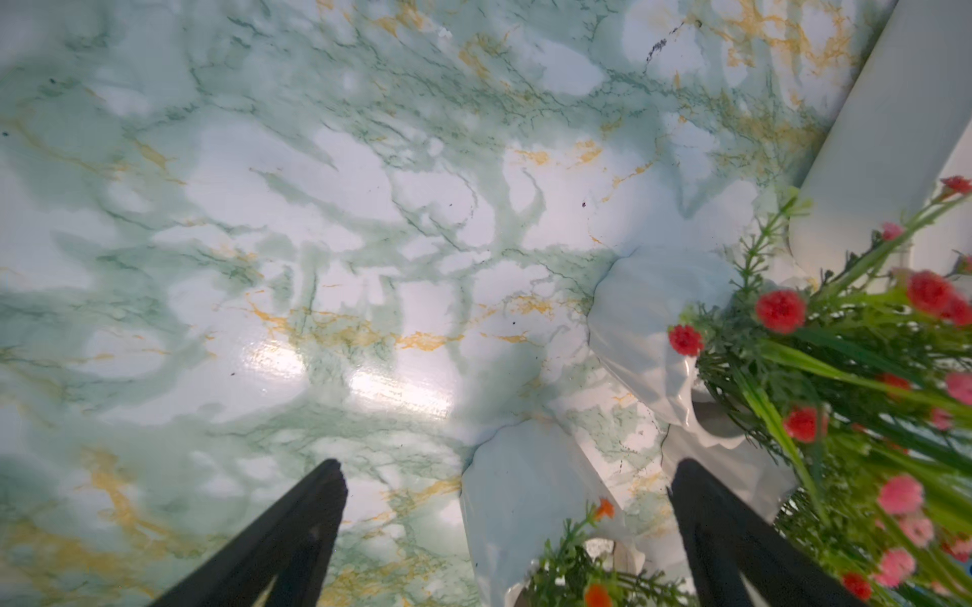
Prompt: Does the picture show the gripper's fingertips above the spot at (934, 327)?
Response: no

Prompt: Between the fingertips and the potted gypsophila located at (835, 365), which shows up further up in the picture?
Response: the potted gypsophila located at (835, 365)

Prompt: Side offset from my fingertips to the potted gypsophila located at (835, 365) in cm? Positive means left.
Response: -11.2

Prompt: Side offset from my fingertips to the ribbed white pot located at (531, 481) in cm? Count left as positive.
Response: -1.7

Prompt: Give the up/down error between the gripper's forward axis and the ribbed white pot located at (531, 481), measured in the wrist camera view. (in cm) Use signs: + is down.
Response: +8.5

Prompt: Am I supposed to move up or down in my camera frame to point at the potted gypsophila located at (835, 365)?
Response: up

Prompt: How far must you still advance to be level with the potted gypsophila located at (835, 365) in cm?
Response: 2.8

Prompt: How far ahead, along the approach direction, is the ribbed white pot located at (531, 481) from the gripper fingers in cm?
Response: 5.8

